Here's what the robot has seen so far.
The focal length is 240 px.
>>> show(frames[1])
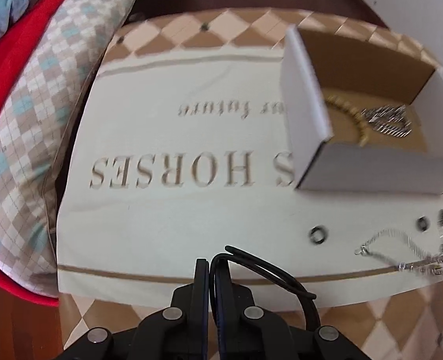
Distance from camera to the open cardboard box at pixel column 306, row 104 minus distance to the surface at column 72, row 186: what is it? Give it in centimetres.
Just about -5.4 cm.
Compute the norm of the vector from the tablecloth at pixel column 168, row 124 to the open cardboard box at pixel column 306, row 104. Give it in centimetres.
~12.7 cm
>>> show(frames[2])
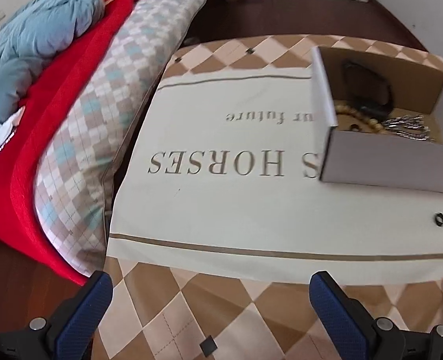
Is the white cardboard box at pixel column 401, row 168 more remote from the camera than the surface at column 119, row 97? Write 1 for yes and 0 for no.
0
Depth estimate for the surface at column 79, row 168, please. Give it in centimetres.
The camera is 29.4 cm from the surface at column 79, row 168.
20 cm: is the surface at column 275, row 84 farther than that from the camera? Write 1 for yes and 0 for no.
1
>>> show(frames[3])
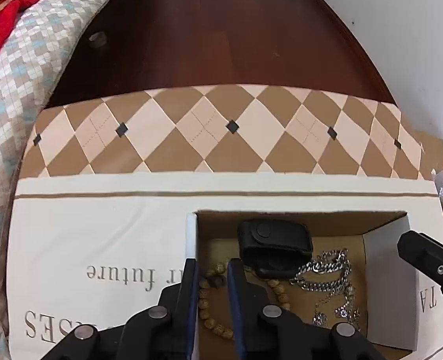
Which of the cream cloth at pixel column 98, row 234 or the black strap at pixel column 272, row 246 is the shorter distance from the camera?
It's the black strap.
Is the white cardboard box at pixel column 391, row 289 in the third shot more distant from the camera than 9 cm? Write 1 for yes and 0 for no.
1
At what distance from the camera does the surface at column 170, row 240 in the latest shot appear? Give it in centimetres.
Its depth is about 20.5 cm.
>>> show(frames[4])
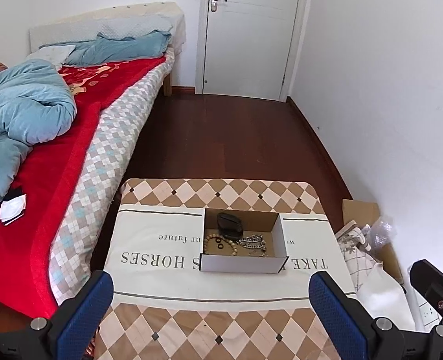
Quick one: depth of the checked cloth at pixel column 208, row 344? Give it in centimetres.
Approximately 37.2 cm.
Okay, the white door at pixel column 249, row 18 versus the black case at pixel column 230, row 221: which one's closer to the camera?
The black case sits closer.
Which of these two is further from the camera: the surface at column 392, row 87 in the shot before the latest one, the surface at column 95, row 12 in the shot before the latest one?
That's the surface at column 392, row 87 in the shot before the latest one.
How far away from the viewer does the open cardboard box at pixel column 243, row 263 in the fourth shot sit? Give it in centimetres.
It's about 47.1 cm away.
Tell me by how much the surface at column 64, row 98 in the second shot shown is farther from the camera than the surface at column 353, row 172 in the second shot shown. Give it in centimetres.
I'd say 14.1 cm.
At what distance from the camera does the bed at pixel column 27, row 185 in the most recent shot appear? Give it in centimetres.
Looks like 53.9 cm.
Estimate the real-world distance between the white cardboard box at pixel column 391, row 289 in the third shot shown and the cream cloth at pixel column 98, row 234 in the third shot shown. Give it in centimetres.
27.8 cm
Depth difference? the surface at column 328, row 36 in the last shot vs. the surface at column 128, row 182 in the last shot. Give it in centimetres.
83.7 cm.
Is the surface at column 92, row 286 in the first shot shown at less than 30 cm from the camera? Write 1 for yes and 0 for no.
1
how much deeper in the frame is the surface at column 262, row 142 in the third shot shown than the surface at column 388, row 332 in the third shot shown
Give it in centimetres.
That's about 10.6 cm.
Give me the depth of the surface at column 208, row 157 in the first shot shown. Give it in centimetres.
The surface at column 208, row 157 in the first shot shown sits about 20.0 cm away.
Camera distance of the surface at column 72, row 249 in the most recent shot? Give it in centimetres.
Estimated at 47.7 cm.
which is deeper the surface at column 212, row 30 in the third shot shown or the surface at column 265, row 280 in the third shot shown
The surface at column 212, row 30 in the third shot shown is deeper.
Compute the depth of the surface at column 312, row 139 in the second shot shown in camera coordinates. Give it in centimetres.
I'd say 23.7 cm.
